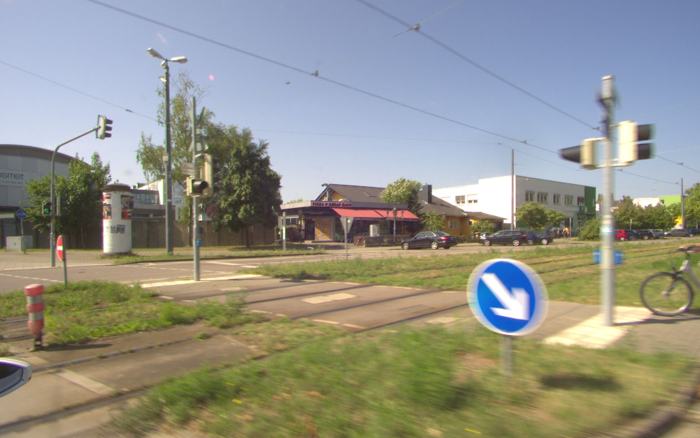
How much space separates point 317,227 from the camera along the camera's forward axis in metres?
36.7

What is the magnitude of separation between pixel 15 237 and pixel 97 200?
6.20 m

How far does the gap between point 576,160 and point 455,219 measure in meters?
46.9

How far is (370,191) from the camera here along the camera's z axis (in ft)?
168

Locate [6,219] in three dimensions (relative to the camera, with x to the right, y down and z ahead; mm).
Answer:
(-30619, 31, 32018)

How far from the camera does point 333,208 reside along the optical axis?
35.0m

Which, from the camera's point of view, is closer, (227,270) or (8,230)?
(227,270)

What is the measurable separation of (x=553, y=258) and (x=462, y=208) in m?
44.6

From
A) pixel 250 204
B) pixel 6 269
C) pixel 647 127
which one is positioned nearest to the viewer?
pixel 647 127

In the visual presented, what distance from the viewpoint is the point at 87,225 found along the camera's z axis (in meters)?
30.1

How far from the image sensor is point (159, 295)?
8276 mm

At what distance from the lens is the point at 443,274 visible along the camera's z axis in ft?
40.5

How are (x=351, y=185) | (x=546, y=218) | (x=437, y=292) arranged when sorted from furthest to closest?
(x=351, y=185), (x=546, y=218), (x=437, y=292)

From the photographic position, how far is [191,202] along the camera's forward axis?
29.8m

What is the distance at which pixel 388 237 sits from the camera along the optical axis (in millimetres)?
33698

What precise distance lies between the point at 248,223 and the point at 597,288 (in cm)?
2520

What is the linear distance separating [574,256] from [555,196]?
50623mm

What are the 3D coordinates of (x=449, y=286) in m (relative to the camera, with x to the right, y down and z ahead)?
(2.68, 1.76, 9.64)

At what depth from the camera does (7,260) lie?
1851 centimetres

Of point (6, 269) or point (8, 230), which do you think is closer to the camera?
point (6, 269)

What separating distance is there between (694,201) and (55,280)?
10728cm

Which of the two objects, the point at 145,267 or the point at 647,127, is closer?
the point at 647,127

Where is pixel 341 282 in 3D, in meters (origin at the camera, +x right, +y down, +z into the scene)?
(-0.25, 1.75, 10.36)
